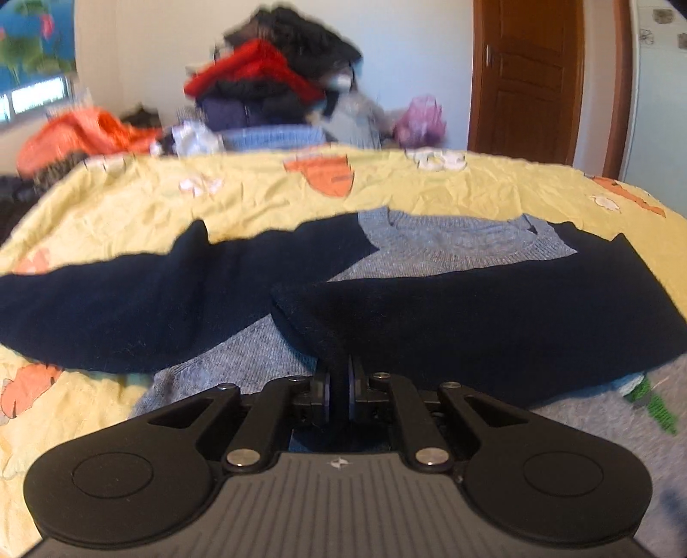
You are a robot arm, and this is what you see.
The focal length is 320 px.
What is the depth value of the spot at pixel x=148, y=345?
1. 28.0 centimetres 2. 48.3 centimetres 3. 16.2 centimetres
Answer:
3
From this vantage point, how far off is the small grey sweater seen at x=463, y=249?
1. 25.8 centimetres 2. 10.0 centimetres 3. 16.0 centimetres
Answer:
1
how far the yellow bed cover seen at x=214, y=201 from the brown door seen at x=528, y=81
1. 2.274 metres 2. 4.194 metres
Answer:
1
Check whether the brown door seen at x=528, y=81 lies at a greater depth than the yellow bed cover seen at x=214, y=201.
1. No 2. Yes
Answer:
2
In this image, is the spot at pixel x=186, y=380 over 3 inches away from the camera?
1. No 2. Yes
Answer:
2
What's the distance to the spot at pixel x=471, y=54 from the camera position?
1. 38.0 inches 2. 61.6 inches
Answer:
2
